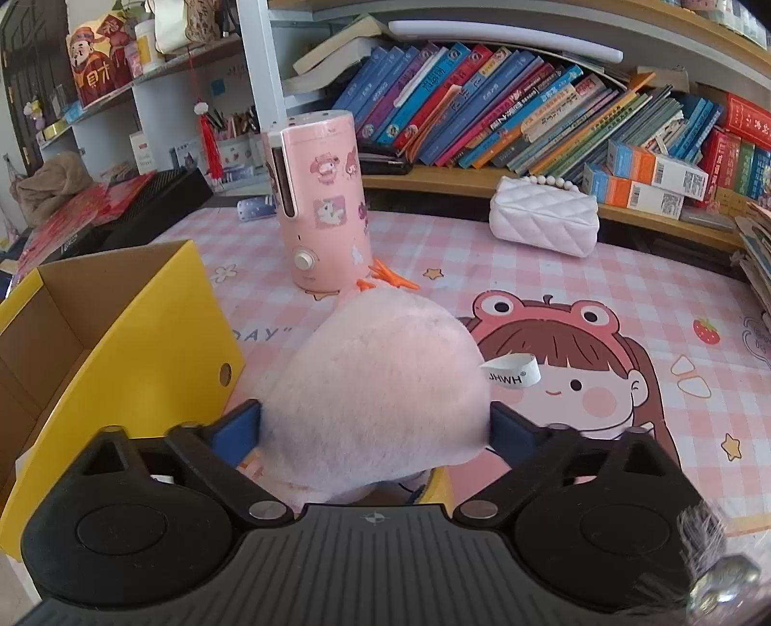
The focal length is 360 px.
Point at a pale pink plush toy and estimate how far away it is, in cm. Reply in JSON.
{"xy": [381, 385], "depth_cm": 10.5}
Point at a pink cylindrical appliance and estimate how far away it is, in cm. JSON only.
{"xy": [321, 202], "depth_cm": 28.7}
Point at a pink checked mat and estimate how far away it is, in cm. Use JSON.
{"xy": [627, 299], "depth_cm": 29.5}
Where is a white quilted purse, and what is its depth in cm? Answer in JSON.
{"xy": [545, 219], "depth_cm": 33.2}
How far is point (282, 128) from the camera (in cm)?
24.8
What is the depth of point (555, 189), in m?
0.35
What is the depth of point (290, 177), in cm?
26.8
